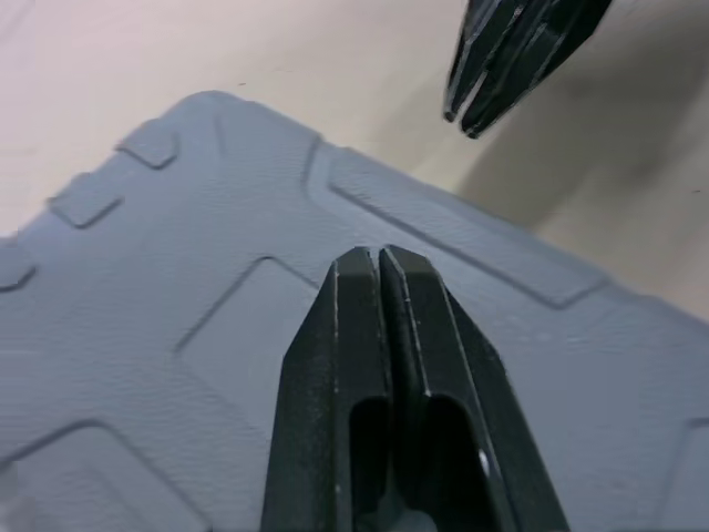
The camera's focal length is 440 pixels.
Q: distance between the point at [356, 190] and the case lid @ [167, 333]? [cm] Round it. Say it as you would aloud.
=> six centimetres
Which one is deeper in the image, the point at [459, 110] or the point at [102, 505]?
=> the point at [459, 110]
Please report the distance between the lens and the case lid @ [167, 333]. [cm] Round it. Say it as you would aloud.
=> ten centimetres
Distance of the point at [94, 385] from the lens? [cm] Round it. Say it as you would aloud.
=> nine centimetres
If you measured straight from the point at [102, 505] to the point at [141, 311] with a ruler, what would you get? [cm] Round it. Say it as you would aloud.
=> four centimetres
